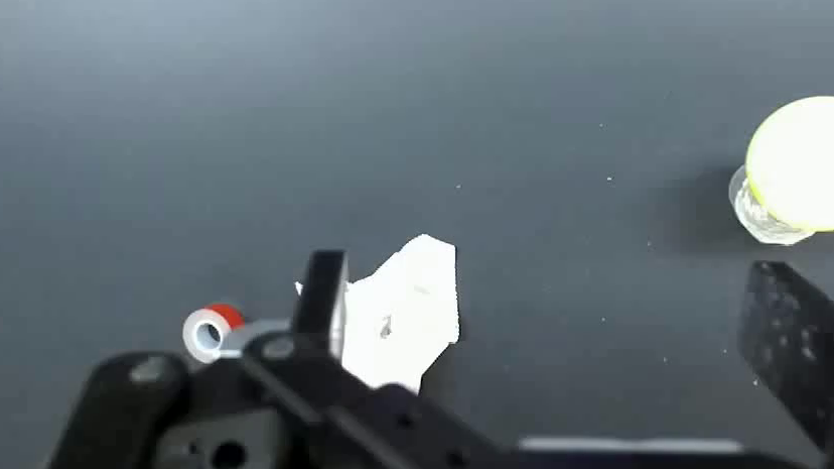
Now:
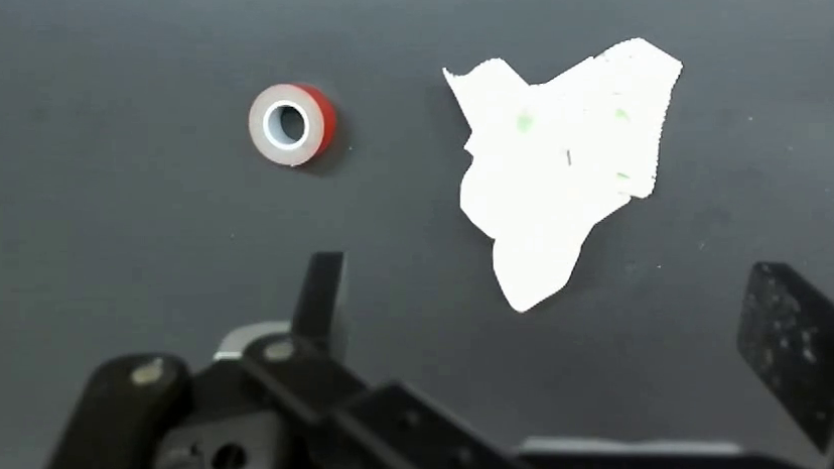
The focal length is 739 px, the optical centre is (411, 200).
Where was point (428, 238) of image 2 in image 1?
hidden
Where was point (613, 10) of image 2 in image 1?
[402, 219]
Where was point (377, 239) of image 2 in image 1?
hidden
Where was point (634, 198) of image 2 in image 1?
[450, 343]
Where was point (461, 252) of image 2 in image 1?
hidden
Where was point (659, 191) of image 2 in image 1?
[464, 334]
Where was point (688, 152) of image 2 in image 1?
[477, 304]
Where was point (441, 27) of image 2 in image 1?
[296, 249]
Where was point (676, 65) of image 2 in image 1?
[451, 247]
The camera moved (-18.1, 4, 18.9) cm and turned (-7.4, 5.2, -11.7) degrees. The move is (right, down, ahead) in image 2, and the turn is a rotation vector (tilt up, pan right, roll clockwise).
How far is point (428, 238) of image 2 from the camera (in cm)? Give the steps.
Same point in image 1: hidden, so can't triangulate
Depth by eye ≈ 49.7 cm
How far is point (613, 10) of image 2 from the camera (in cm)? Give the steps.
Same point in image 1: (402, 219)
Lens distortion: small
With the camera's turn undone = (402, 219) rotated by (7.4, -5.2, 11.7) degrees = (341, 115)
Parallax in x = 341 − 613 = -272 px
Pixels from centre = 341 − 411 = -70 px
Depth = (focal length × move right − pixels from centre × move ahead) ÷ parallax = (739 × (-18.1) − (-70) × 18.9) ÷ (-272) = (-13375.9 − (-1323)) ÷ (-272) = -12052.9 ÷ (-272) = 44.3 cm
